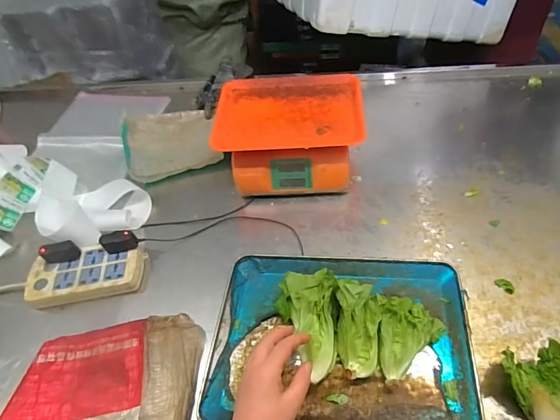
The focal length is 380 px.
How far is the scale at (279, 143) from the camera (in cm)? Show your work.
Opposite edges: (209, 136), (366, 136)
Real span ≈ 33.7 cm
Apparent span = 366 - 209 = 157 px
Distance from the camera = focal length * real span / apparent span = 380 * 33.7 / 157 = 81.6 cm
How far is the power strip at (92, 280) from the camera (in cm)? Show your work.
Opposite edges: (24, 285), (146, 263)
Real span ≈ 21.7 cm
Apparent span = sqrt((146 - 24)^2 + (285 - 263)^2) = 124 px
Distance from the camera = focal length * real span / apparent span = 380 * 21.7 / 124 = 66.5 cm
